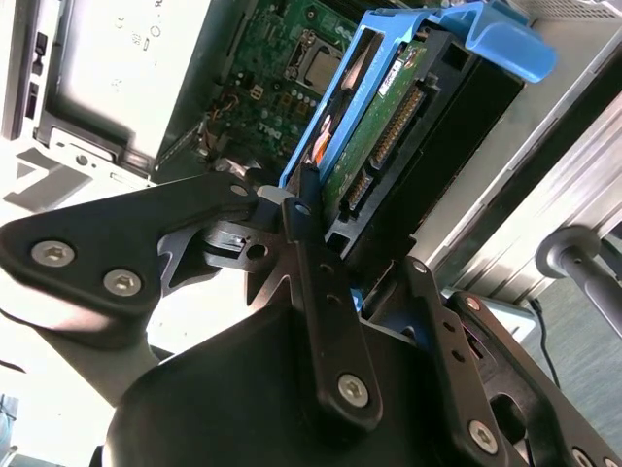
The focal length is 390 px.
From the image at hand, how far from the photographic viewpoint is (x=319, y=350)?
2.74 inches

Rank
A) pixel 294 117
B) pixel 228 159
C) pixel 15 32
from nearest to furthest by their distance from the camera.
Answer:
pixel 15 32 → pixel 228 159 → pixel 294 117

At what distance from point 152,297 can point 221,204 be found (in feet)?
0.124

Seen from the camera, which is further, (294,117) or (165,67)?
(294,117)

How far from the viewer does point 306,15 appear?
361 mm

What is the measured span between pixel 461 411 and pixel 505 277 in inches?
20.64

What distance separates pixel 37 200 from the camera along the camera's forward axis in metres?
0.346

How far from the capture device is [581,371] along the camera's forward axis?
6.103 ft

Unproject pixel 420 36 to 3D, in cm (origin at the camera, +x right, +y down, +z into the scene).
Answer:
(3.4, -6.0, 11.7)

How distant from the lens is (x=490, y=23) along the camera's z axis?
90mm

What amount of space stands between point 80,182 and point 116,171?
0.160 m

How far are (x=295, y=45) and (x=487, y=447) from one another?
381 mm

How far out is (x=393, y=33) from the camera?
13.8 centimetres

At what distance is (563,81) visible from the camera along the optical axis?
0.273 meters

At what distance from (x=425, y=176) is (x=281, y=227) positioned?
45mm

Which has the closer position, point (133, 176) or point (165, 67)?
point (165, 67)

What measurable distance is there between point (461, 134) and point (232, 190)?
66 mm

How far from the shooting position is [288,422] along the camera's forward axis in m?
0.063

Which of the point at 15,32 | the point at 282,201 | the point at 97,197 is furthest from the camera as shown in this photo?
the point at 97,197

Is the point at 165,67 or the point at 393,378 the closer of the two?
the point at 393,378

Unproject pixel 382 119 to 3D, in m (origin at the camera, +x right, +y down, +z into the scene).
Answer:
(0.023, -0.035, 0.121)

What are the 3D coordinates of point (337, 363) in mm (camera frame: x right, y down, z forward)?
(5, 24, 69)

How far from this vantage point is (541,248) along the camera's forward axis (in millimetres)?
507
